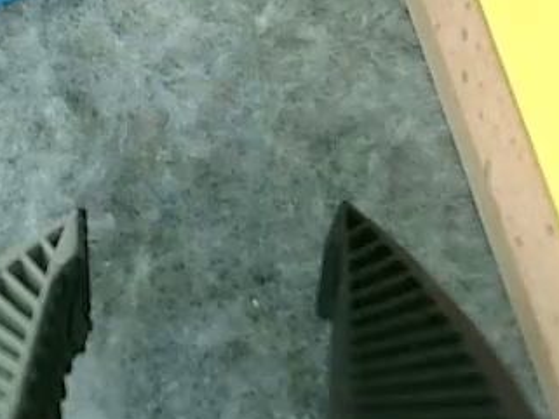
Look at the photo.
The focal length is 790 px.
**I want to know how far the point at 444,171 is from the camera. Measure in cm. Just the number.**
14.9

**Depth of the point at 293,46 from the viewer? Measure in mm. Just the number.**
149

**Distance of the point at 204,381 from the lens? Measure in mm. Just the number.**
145

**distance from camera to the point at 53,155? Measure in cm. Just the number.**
14.4

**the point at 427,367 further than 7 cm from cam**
Yep

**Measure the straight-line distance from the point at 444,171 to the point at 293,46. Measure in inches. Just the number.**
1.4

